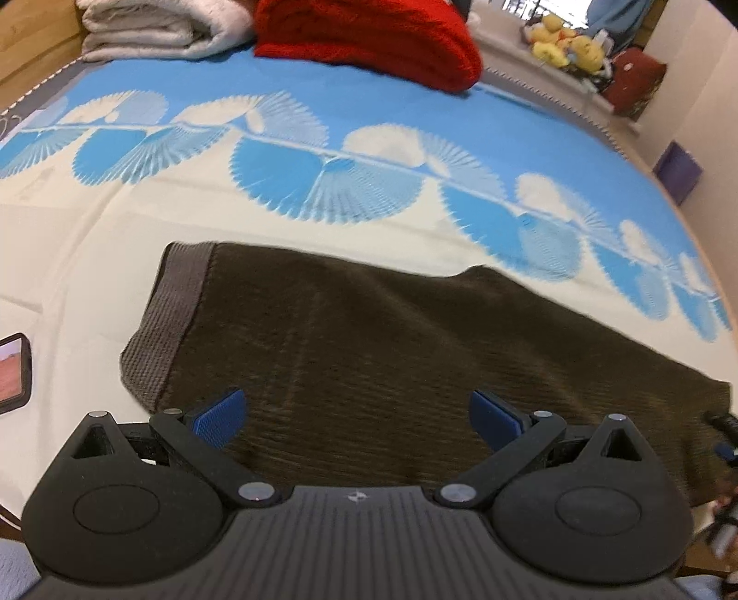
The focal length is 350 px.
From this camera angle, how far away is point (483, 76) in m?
0.958

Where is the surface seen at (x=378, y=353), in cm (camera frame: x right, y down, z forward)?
(1.6, 3.7, 28.5)

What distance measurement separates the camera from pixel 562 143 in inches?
31.33

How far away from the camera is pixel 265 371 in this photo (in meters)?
0.245

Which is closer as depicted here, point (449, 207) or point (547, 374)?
point (547, 374)

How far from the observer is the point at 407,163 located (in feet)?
1.642

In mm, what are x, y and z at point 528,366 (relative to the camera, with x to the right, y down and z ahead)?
(173, 59, 320)

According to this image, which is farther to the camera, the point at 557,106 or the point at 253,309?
the point at 557,106

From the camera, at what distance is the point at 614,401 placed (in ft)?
1.080

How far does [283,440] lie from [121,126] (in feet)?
1.909

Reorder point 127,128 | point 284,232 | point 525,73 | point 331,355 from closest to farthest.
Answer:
point 331,355 < point 284,232 < point 127,128 < point 525,73

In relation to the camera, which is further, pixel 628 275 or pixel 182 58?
pixel 182 58

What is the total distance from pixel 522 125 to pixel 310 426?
93.2 cm

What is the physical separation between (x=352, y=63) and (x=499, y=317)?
29.76 inches

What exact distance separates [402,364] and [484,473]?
0.222m

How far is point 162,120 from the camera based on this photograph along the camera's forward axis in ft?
1.471

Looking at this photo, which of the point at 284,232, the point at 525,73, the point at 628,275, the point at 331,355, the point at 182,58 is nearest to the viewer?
the point at 331,355

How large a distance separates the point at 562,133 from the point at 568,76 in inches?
21.04

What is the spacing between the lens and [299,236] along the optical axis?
0.368 meters

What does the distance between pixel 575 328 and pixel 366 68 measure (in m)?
0.785

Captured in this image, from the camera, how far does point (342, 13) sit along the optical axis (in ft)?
1.864

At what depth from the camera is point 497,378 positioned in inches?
12.24

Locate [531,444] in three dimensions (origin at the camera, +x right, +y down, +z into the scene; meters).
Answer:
(0.045, 0.035, 0.076)
